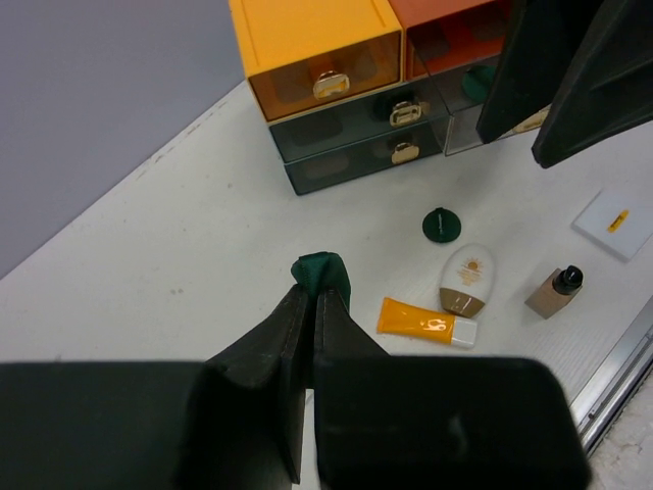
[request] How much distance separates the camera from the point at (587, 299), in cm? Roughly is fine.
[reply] That's 48 centimetres.
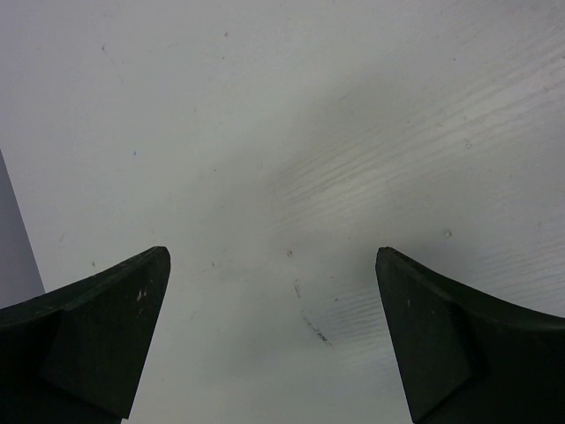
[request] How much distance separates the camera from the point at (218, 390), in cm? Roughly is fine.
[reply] That's 25 centimetres.
